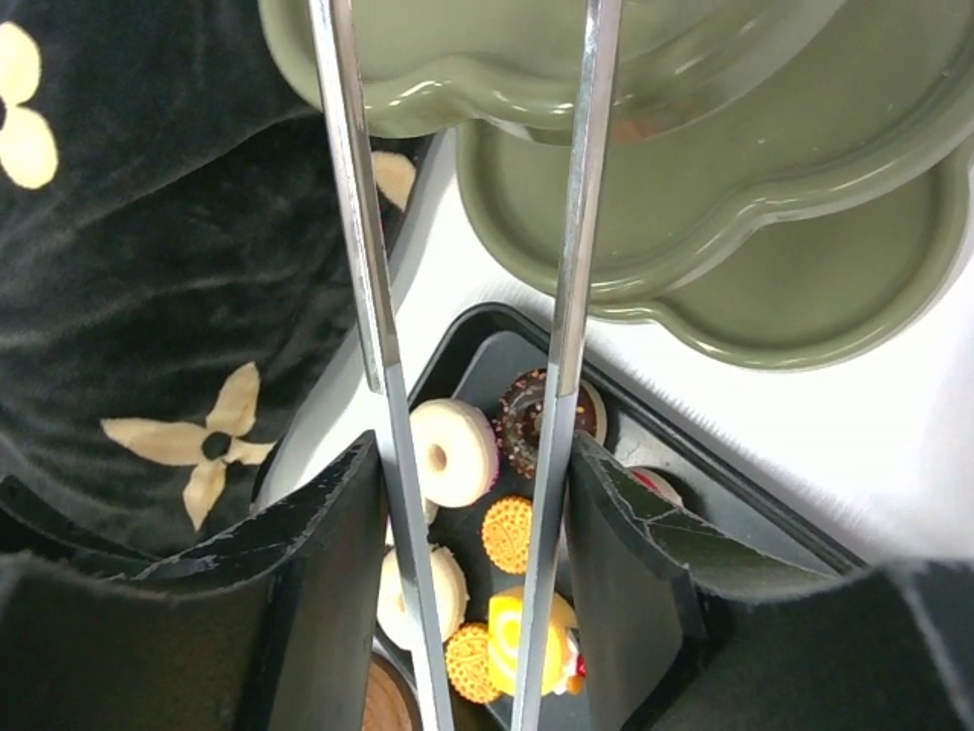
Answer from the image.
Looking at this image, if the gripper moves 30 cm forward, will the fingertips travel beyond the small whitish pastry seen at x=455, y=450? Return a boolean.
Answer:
True
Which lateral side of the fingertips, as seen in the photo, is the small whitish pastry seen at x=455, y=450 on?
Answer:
Left
